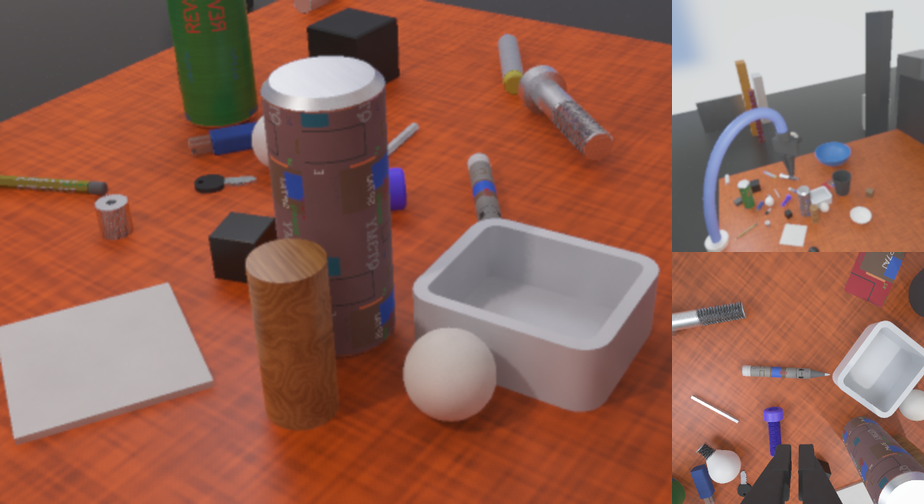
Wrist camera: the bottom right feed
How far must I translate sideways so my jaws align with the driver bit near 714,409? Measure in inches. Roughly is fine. 4 inches to the left
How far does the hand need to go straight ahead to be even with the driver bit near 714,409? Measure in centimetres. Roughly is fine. 14 centimetres
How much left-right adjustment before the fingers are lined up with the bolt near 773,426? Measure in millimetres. 31 millimetres to the left
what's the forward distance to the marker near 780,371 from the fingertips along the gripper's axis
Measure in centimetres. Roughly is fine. 13 centimetres
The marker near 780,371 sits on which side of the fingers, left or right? left
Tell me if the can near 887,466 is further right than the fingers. yep
